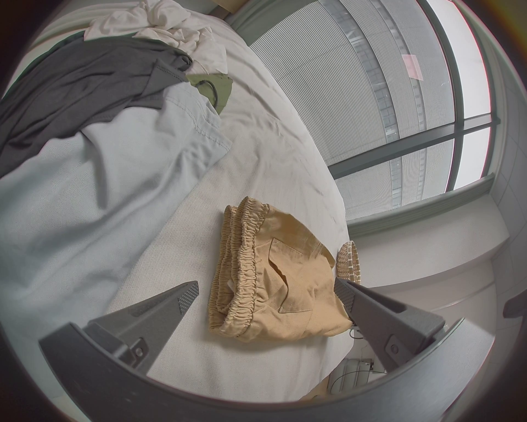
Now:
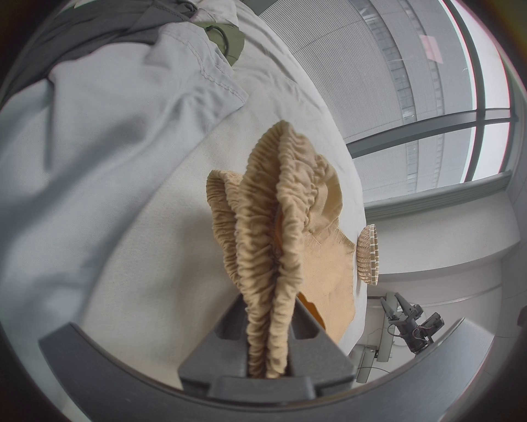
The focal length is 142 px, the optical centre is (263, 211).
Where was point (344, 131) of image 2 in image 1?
[328, 153]
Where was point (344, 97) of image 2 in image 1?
[326, 123]
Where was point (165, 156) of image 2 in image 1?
[174, 199]
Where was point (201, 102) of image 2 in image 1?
[195, 156]
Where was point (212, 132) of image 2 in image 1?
[204, 177]
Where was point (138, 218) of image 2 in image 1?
[156, 238]
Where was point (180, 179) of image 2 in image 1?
[182, 213]
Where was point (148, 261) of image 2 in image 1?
[161, 265]
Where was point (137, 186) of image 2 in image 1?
[158, 219]
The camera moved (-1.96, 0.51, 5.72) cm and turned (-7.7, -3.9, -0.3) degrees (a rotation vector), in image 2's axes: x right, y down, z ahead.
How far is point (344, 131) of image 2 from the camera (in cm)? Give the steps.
Match in image 1: (328, 153)
Lens distortion: too large to triangulate
Depth by eye ≈ 108.9 cm
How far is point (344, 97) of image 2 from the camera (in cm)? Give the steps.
Match in image 1: (326, 123)
Lens distortion: too large to triangulate
Depth by eye ≈ 84.0 cm
